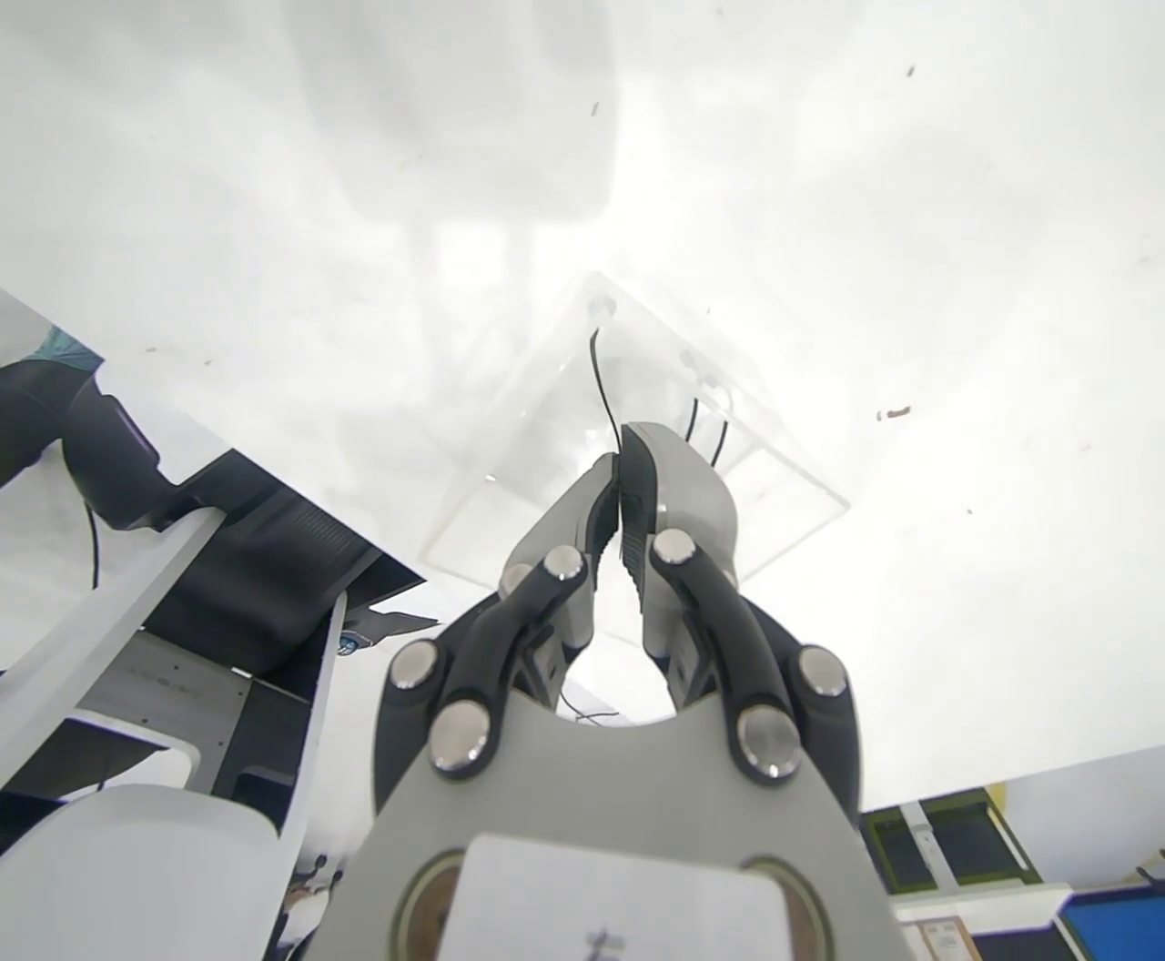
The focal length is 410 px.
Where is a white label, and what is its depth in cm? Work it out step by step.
Pixel: (528, 899)
Opposite edges: (454, 898), (784, 898)
Span in the image = 784 - 454 = 330 px
Physical span ≈ 3.6 cm
Distance = focal length · physical span / span in the image = 410 · 3.6 / 330 = 4.5 cm
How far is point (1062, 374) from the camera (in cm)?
14.7
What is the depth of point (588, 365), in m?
0.135
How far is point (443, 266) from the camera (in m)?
0.116
